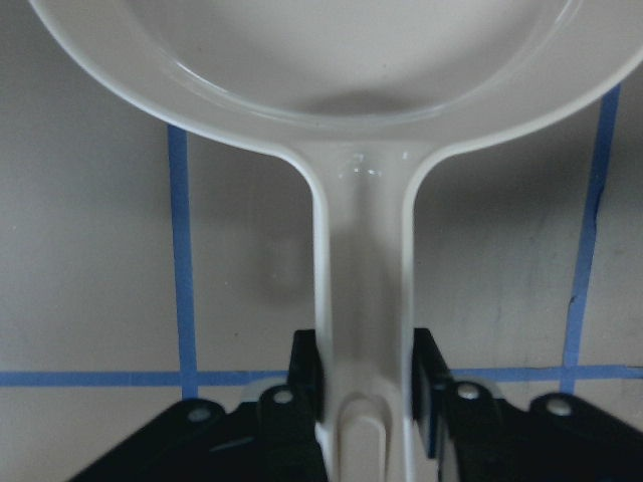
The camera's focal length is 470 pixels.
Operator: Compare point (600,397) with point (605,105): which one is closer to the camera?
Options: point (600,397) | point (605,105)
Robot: point (605,105)
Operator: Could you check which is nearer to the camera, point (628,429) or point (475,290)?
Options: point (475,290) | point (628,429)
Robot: point (628,429)
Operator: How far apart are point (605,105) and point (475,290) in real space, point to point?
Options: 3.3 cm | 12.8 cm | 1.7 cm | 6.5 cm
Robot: 12.8 cm
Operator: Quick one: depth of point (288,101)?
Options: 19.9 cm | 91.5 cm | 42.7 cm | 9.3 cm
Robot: 19.9 cm
